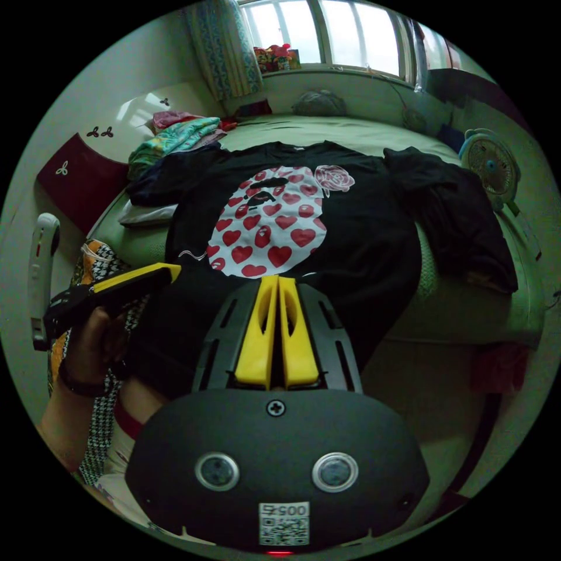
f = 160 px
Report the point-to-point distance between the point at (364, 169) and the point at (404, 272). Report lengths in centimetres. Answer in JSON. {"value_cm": 29.9}
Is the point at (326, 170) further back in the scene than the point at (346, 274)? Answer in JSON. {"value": true}
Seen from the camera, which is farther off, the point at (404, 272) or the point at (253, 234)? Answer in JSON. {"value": "point at (253, 234)"}
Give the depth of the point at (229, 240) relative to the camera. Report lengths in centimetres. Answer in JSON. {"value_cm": 30.5}
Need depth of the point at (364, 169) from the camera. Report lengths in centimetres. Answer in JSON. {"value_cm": 32.5}
